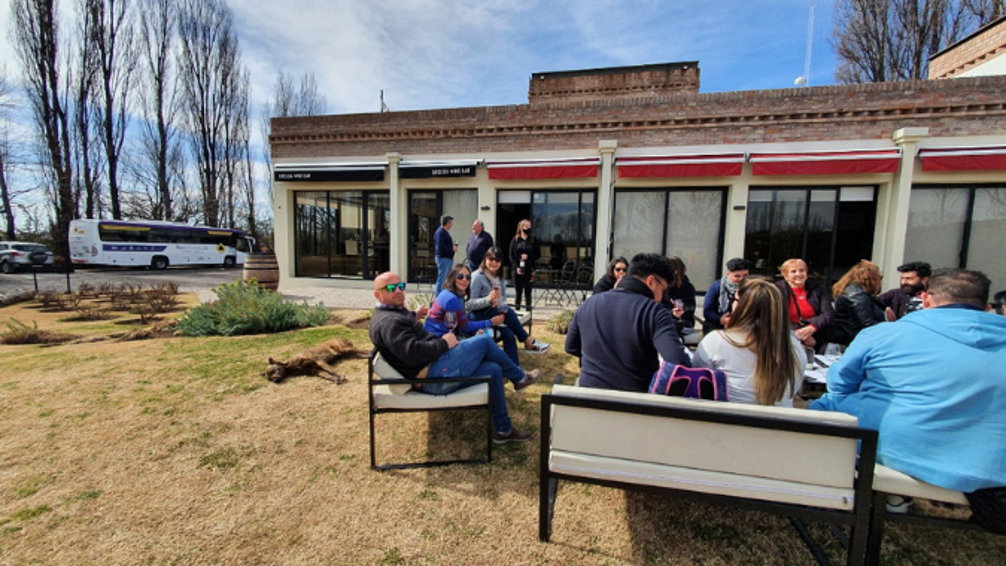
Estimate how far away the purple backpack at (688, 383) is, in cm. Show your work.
Endpoints: (653, 376), (727, 384)
Physical size ~ 33.3 cm
Size in the image = sqrt((727 - 653)**2 + (384 - 376)**2) = 74 px
Focal length ~ 410 px
Distance from the camera = focal length * physical size / size in the image = 410 * 33.3 / 74 = 184.5 cm
